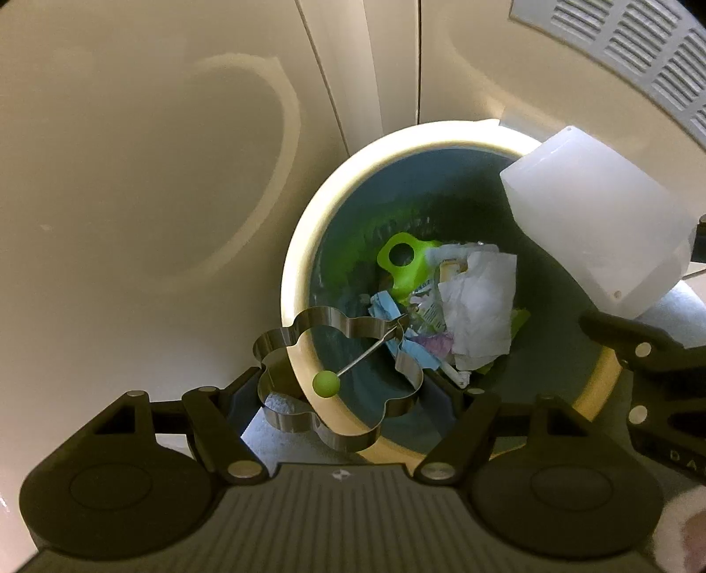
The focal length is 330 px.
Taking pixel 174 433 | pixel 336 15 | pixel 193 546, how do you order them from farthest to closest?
pixel 336 15 → pixel 174 433 → pixel 193 546

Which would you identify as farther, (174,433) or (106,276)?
(106,276)

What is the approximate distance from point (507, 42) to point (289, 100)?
0.160 m

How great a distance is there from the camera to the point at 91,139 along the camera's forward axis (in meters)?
0.087

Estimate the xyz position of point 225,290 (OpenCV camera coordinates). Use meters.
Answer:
(-0.088, -0.004, 0.236)

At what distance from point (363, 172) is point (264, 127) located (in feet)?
0.266

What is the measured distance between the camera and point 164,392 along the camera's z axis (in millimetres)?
215

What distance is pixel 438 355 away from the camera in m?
0.401

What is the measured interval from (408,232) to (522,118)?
8.69 inches

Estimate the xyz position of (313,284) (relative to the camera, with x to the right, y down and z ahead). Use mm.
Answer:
(-23, -8, 258)

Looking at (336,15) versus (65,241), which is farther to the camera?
(336,15)

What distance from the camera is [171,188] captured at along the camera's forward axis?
0.469ft

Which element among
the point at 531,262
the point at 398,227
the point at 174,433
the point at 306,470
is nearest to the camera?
the point at 306,470

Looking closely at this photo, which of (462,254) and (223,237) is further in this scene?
(462,254)

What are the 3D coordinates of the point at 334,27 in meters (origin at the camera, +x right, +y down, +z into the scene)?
(-0.006, -0.192, 0.178)

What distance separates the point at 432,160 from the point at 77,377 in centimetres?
29.4

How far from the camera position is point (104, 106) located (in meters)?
0.085

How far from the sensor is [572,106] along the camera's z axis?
17.2 cm

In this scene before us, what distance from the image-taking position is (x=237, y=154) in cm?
17.6

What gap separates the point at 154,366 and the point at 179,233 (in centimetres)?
9.4

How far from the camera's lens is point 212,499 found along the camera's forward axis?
49 millimetres

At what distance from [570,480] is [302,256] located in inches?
8.71

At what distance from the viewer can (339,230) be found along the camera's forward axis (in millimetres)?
272
